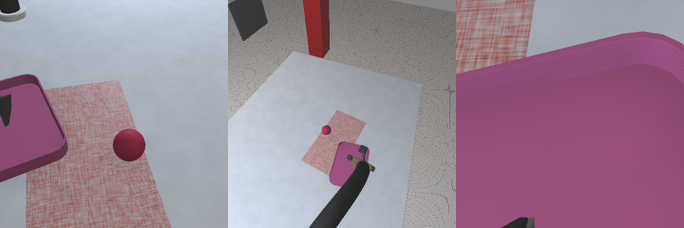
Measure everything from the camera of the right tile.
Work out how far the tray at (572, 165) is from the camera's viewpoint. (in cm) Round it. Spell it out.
eighteen centimetres

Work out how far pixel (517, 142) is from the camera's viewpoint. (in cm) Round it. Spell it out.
nineteen centimetres

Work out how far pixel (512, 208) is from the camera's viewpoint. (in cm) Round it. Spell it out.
seventeen centimetres

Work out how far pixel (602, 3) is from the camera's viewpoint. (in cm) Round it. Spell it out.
twenty-two centimetres

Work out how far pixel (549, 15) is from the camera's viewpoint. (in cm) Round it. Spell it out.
twenty-two centimetres

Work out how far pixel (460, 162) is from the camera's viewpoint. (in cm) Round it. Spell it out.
nineteen centimetres

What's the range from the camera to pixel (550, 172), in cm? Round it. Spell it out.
eighteen centimetres

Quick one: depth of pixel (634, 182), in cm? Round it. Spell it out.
seventeen centimetres

